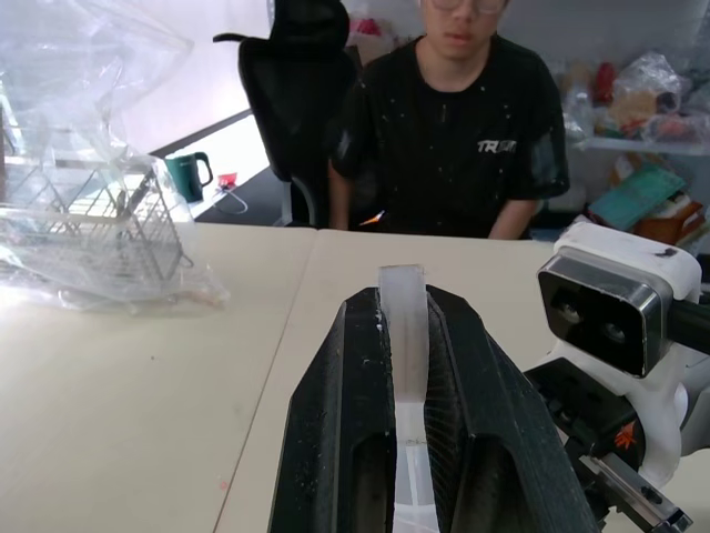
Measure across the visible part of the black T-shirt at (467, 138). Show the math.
True size ≈ 46.8 cm
Endpoints: (334, 149), (564, 130)
Size in pixels = sqrt((564 - 334)^2 + (149 - 130)^2) = 231 px
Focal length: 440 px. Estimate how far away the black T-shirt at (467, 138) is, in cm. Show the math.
Distance from the camera = focal length * true size / size in pixels = 440 * 46.8 / 231 = 89.1 cm
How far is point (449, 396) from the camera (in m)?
0.07
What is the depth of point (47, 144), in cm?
34.6
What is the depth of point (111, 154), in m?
0.37
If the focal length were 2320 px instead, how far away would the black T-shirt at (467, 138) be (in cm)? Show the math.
Distance from the camera = focal length * true size / size in pixels = 2320 * 46.8 / 231 = 470.0 cm
